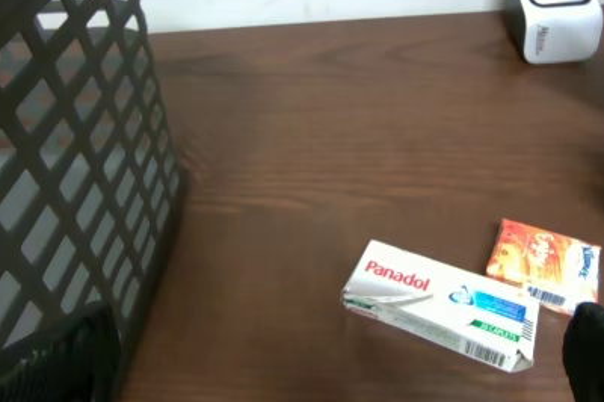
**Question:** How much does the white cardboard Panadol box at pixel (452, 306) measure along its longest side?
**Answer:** 0.125 meters.

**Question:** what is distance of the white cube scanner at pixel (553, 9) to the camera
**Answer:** 0.535 meters.

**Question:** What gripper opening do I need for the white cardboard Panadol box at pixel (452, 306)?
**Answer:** 0.052 meters.

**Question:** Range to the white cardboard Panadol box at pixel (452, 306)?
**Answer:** 0.332 meters.

